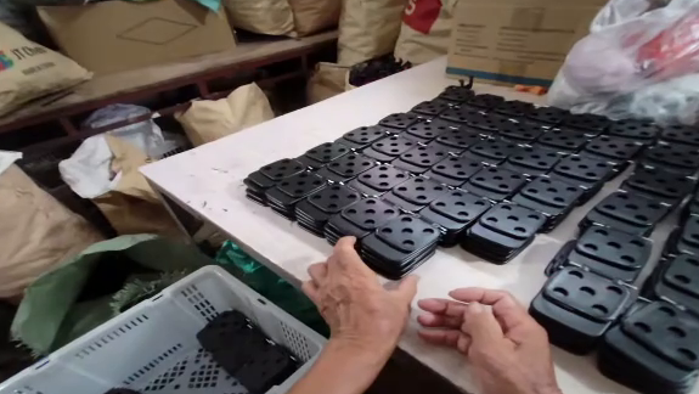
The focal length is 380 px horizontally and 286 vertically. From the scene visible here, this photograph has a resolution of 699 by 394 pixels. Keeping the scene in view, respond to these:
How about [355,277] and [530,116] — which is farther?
[530,116]

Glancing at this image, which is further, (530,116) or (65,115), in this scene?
(65,115)

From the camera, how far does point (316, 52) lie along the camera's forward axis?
1.686m

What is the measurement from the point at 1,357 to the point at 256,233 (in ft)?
4.857

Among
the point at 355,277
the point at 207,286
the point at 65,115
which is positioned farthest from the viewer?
the point at 65,115

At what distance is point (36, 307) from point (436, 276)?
76.8 centimetres

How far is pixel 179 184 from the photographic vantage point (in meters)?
0.658

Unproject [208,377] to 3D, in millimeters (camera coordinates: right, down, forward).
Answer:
(-249, 424, 641)

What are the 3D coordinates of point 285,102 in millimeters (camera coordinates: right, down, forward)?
(-345, -667, 2064)

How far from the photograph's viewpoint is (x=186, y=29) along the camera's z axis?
1.446 metres

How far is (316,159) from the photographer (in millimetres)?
621

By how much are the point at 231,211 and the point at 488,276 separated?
0.373 meters

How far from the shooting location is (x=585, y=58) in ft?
2.103

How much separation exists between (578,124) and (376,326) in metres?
0.595

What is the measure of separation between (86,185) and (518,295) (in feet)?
4.170

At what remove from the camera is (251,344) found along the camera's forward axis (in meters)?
0.647

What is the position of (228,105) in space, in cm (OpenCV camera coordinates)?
(-44.8, -44.5, 141.3)

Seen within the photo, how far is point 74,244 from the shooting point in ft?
3.883

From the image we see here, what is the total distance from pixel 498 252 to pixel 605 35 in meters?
0.477

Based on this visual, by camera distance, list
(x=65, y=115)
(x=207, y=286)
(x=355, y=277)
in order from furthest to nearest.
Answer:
1. (x=65, y=115)
2. (x=207, y=286)
3. (x=355, y=277)

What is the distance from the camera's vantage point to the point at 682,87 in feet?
2.139

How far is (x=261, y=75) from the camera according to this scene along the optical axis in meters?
1.898

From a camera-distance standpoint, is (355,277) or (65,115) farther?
(65,115)
